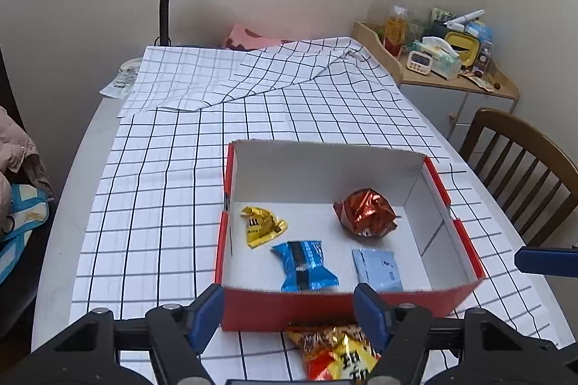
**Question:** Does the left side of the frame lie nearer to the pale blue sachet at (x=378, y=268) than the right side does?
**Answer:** No.

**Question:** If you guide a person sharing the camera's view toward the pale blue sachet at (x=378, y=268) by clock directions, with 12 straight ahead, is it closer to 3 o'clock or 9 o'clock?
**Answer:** 3 o'clock.

